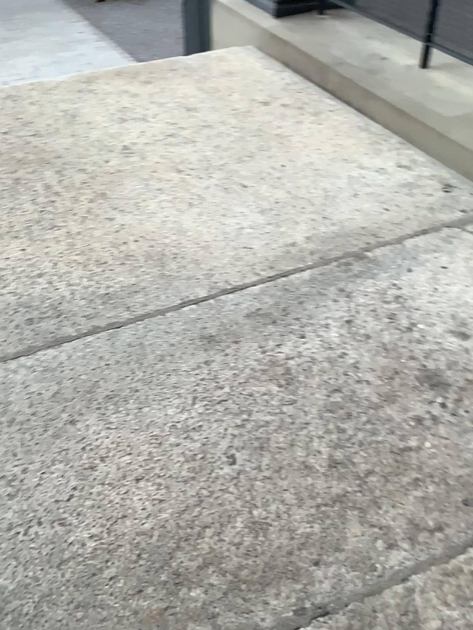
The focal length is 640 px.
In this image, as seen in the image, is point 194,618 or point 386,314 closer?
point 194,618

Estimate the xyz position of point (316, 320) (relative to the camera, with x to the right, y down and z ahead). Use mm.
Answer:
(265, 19, 2136)

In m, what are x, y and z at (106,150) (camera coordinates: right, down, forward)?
(-0.64, -0.81, 3.17)

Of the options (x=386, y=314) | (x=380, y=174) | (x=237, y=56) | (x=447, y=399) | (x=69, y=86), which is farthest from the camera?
(x=237, y=56)

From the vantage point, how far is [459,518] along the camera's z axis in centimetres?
155

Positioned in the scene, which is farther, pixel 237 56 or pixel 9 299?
pixel 237 56

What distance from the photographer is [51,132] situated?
3362 mm

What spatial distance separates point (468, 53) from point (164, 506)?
272cm

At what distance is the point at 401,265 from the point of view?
2368 millimetres

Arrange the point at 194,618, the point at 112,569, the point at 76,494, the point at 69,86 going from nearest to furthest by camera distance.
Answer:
the point at 194,618, the point at 112,569, the point at 76,494, the point at 69,86

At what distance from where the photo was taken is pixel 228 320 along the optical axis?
2.14 meters

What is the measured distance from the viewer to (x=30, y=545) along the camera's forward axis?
1.51 metres

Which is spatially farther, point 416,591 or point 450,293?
point 450,293

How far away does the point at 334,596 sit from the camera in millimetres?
1396

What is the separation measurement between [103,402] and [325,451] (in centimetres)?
65

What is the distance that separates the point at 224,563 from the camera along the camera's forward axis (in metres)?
1.46

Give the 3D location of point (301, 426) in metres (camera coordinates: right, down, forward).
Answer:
(0.18, 0.31, 1.79)

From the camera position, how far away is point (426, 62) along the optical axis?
3466mm

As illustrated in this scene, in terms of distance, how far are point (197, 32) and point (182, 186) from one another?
2.32 meters

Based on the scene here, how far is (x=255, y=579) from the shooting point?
1.43m

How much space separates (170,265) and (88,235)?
407 millimetres

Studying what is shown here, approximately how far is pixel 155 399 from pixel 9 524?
0.51 metres

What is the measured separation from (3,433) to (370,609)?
3.49 ft
